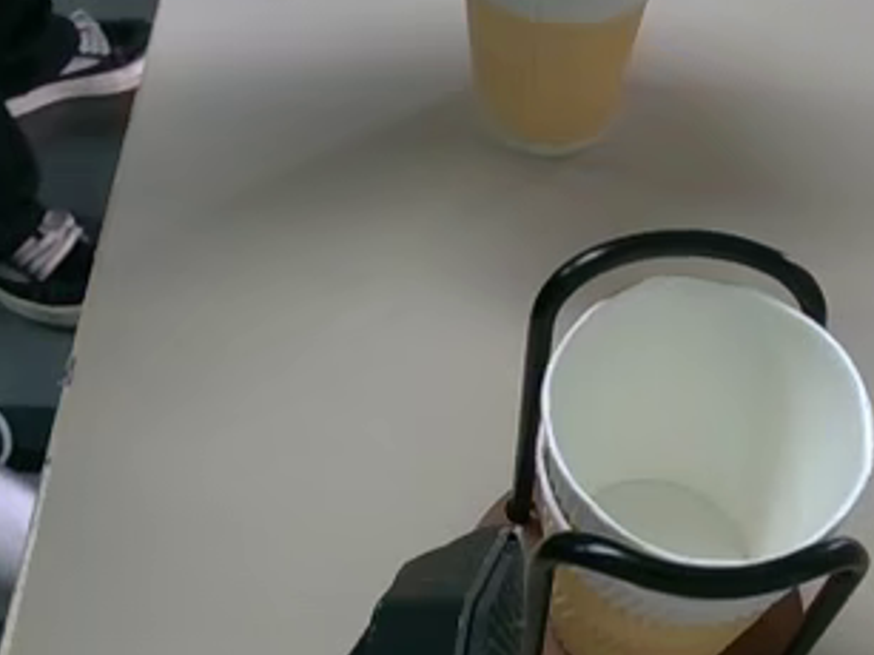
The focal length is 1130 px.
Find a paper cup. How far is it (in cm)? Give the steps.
Location: (556, 18)
Opposite edges: (469, 10), (645, 4)
Span in pixels = √((645 - 469)² + (10 - 4)²) = 176 px
Physical span ≈ 6.1 cm
Depth = focal length · physical span / span in pixels = 1130 · 6.1 / 176 = 39.2 cm
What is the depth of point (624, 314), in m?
0.267
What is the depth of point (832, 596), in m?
0.241
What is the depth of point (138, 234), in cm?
38.5
